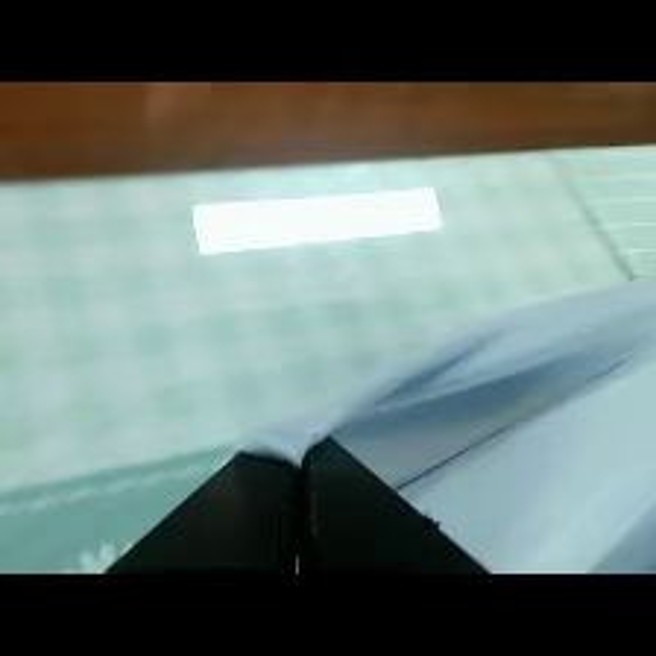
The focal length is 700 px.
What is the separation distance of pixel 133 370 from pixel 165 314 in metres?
0.078

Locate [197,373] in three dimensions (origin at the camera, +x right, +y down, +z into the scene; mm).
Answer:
(-115, 36, 749)

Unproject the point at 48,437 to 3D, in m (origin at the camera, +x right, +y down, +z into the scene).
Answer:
(-0.244, 0.094, 0.668)

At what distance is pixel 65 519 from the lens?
2.079ft

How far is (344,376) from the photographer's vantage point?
0.798 meters

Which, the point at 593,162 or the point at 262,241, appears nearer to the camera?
the point at 262,241

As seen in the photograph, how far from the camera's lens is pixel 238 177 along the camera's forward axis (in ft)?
2.971

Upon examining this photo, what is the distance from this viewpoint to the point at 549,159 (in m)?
1.103

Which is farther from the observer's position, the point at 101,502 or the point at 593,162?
the point at 593,162

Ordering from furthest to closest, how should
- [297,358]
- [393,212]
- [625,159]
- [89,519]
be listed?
[625,159] > [393,212] > [297,358] > [89,519]

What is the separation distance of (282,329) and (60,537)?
324 mm

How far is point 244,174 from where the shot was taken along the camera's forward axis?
0.910 metres

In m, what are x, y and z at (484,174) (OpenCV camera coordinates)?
(0.265, -0.245, 1.043)

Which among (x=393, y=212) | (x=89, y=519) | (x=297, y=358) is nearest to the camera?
(x=89, y=519)

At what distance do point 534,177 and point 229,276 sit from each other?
20.93 inches

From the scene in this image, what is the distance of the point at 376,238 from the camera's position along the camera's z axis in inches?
36.19

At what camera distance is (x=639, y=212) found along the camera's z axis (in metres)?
1.101

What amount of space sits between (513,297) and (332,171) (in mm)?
297

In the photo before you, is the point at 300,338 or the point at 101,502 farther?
the point at 300,338

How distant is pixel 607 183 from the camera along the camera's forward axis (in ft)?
3.656

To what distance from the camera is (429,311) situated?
2.889 feet

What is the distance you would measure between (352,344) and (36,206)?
1.292 ft

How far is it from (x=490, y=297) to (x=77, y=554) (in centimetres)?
59.0
